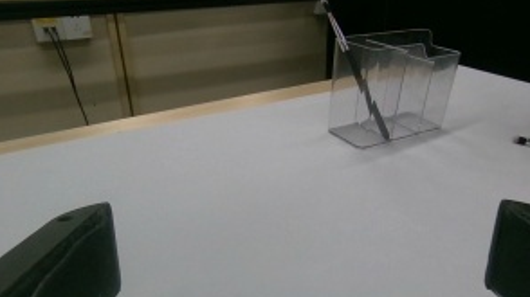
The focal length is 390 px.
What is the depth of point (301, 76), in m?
1.904
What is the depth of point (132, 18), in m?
1.381
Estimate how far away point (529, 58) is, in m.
0.936
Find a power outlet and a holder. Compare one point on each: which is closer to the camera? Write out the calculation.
Power outlet: at (73, 26), depth ≈ 127.6 cm
Holder: at (408, 67), depth ≈ 37.5 cm
Depths: 37.5 < 127.6
Answer: holder
